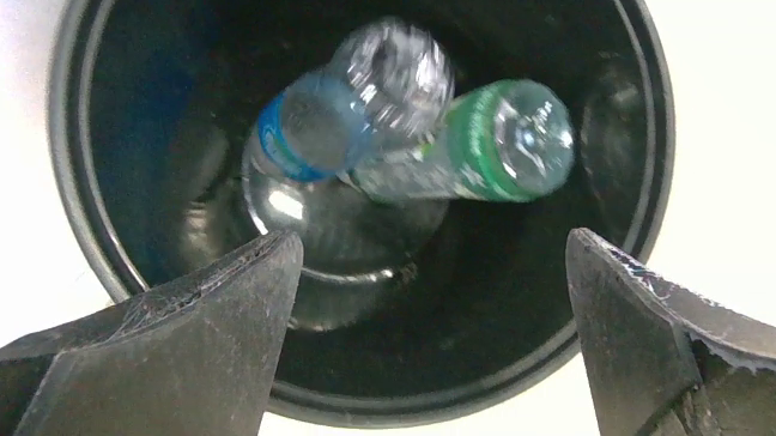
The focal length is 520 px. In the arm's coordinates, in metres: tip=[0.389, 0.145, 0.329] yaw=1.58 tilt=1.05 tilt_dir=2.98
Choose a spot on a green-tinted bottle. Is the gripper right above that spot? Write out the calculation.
Green-tinted bottle: pixel (497, 153)
Spot straight below the gripper: (342, 245)
Gap right in the image ≈ 0.056 m
Gap up in the image ≈ 0.044 m
Image right, in the arm's axes = (cos(yaw), sin(yaw)) = (cos(1.58), sin(1.58)) = (-0.009, 1.000)
Image up, in the arm's axes = (-sin(yaw), cos(yaw)) = (-1.000, -0.009)
Move = gap right × image right + gap up × image up = 0.056 × (-0.009, 1.000) + 0.044 × (-1.000, -0.009) = (-0.045, 0.056) m
Target = tip + move = (0.389, 0.145) + (-0.045, 0.056) = (0.344, 0.201) m
Length of the move = √((-0.045)² + 0.056²) = 0.072 m
Lined up (within 0.02 m)? 0.072 ≥ 0.02, so no
